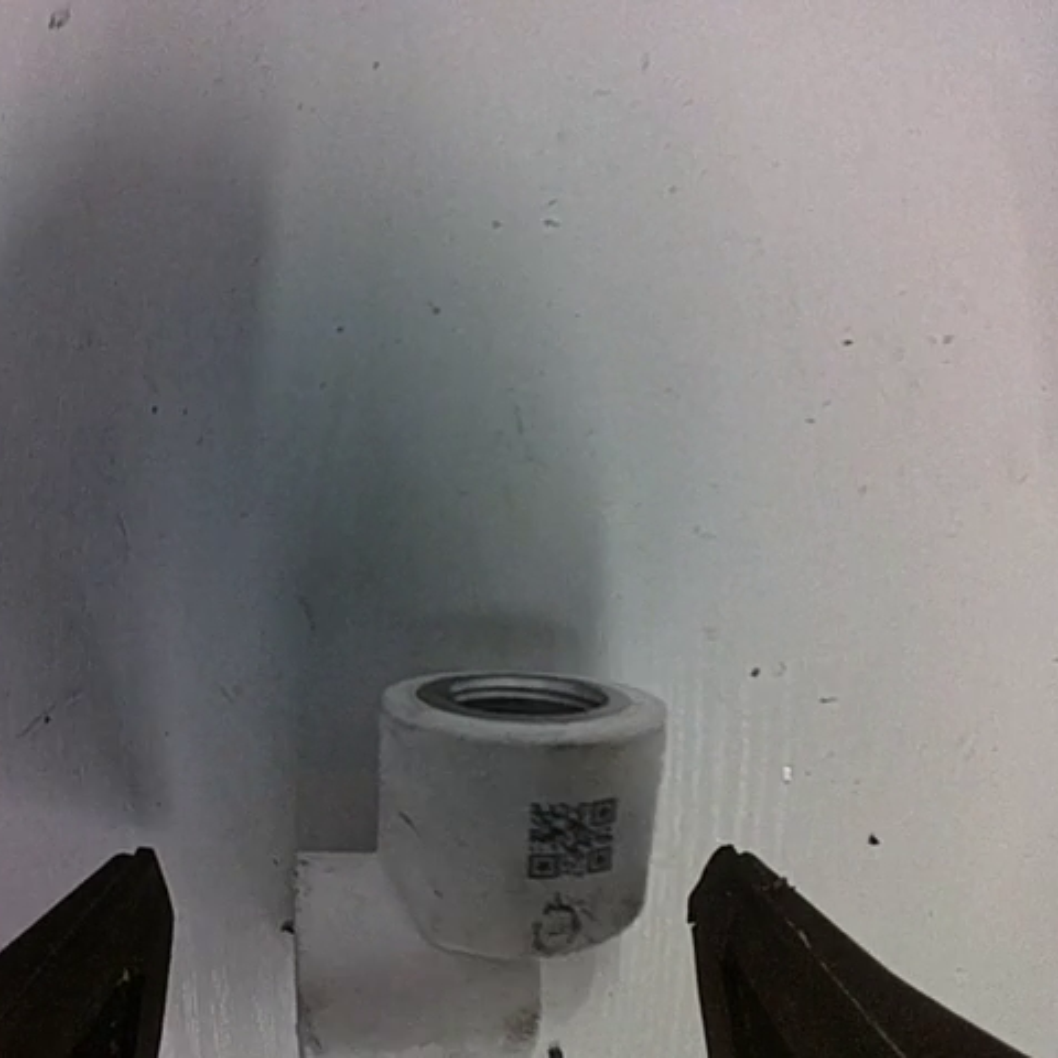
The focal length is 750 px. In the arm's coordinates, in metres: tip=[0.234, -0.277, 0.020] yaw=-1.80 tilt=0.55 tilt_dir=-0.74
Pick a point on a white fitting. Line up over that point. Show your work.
White fitting: pixel (521, 776)
Where the gripper would land: (444, 895)
Gap right in the image: about 0.003 m
Gap up in the image: about 0.023 m
Image right, in the arm's axes = (cos(yaw), sin(yaw)) = (cos(-1.80), sin(-1.80)) = (-0.227, -0.974)
Image up, in the arm's axes = (-sin(yaw), cos(yaw)) = (0.974, -0.227)
Move = gap right * image right + gap up * image up = 0.003 * (-0.227, -0.974) + 0.023 * (0.974, -0.227) = (0.022, -0.008) m
Target = tip + move = (0.234, -0.277) + (0.022, -0.008) = (0.256, -0.285) m
Distance to move = sqrt(0.022^2 + (-0.008)^2) = 0.023 m
Lined up before moving (within 0.02 m)? 0.023 >= 0.02, so no
